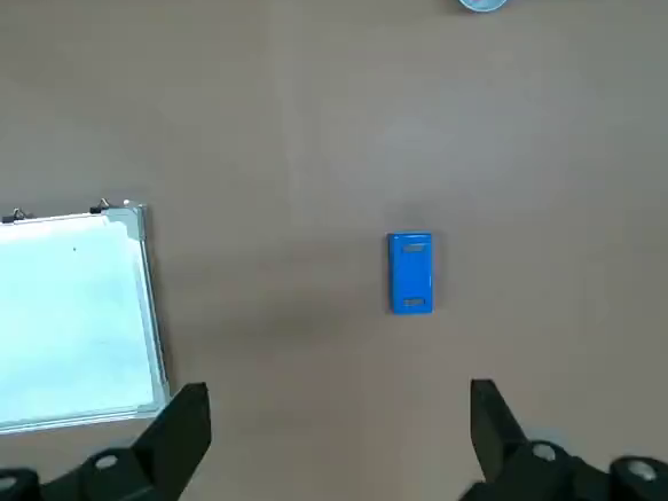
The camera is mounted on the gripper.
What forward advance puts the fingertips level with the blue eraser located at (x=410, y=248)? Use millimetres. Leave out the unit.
433
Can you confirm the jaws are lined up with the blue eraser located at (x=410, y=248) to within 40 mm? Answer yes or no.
no
